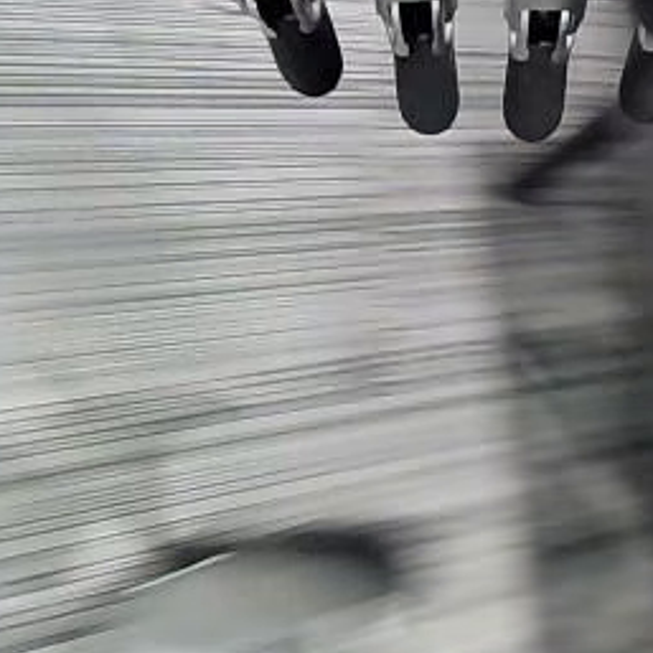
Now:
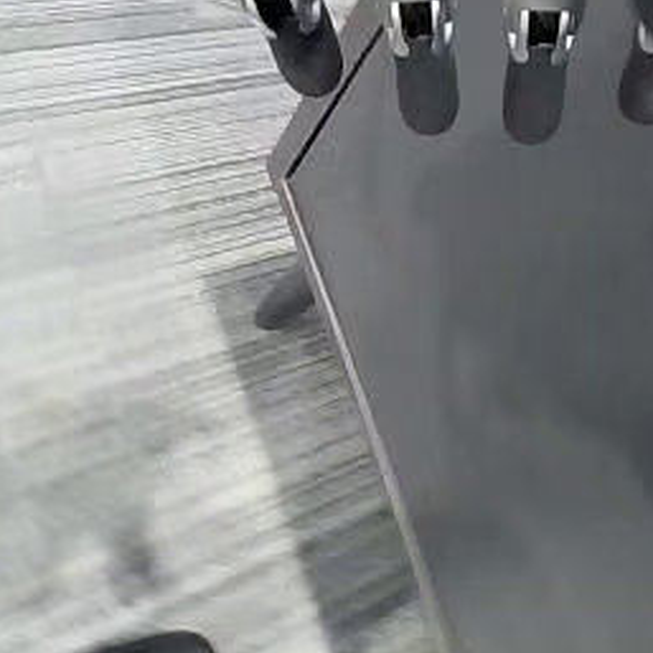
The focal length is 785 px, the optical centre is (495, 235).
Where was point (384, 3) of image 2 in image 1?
on the gripper
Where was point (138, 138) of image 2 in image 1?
hidden
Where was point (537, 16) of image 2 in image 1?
on the gripper
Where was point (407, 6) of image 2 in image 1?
on the gripper
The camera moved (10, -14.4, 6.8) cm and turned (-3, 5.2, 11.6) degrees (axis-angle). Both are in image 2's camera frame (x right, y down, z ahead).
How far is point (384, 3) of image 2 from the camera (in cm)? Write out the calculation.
In image 1: it moves with the camera, so can't triangulate
Depth by eye: about 15.2 cm
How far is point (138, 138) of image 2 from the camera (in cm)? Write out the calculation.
In image 1: hidden, so can't triangulate
Depth by eye: about 60.9 cm
